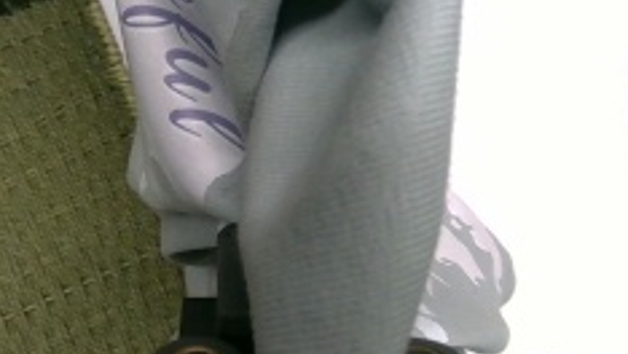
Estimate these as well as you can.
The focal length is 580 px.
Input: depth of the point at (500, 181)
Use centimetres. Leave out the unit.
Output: 42.2
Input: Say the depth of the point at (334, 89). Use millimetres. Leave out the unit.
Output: 83
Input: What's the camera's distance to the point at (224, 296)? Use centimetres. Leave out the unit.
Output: 9.0
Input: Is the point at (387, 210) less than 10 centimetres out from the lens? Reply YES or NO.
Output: YES
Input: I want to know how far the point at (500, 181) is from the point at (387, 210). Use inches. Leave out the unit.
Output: 14.6
